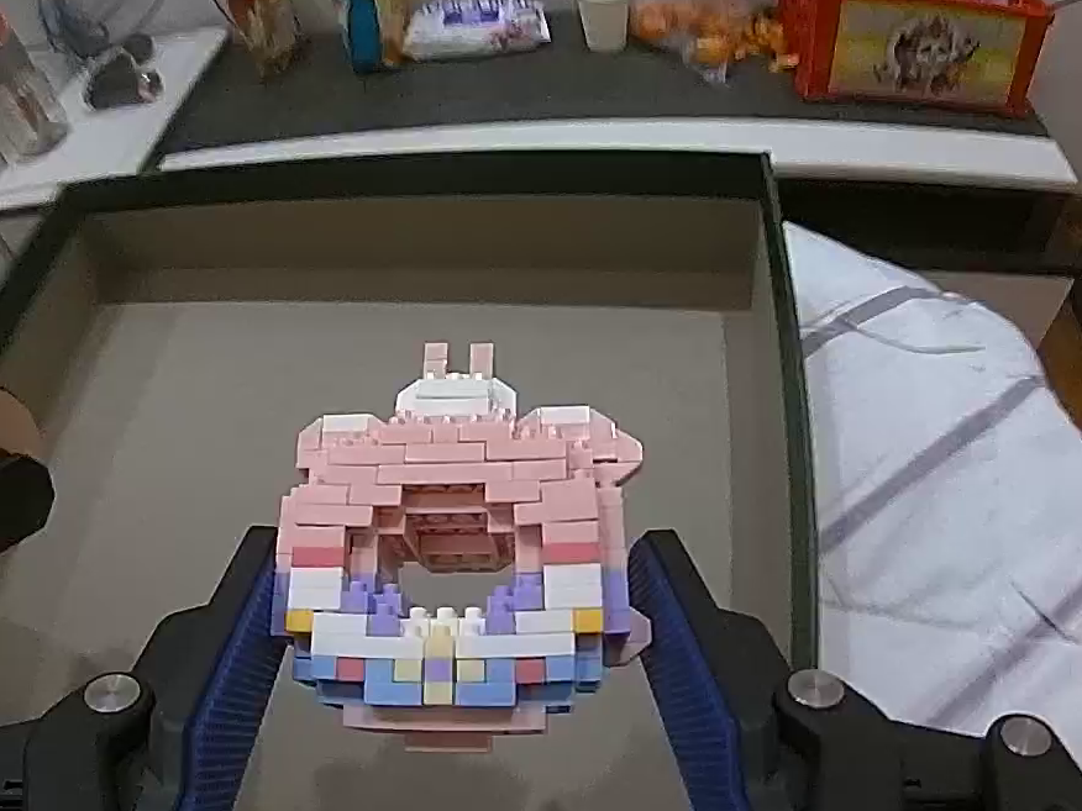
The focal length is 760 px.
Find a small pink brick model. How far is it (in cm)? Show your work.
Location: (455, 482)
Edge pixels: (278, 542), (626, 551)
Span in pixels = sqrt((626 - 278)**2 + (551 - 542)**2) = 348 px
Actual span ~ 5.0 cm
Depth = focal length * actual span / span in pixels = 760 * 5.0 / 348 = 10.9 cm
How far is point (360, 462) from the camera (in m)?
0.110
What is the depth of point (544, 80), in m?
0.911
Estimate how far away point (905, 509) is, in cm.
20.2
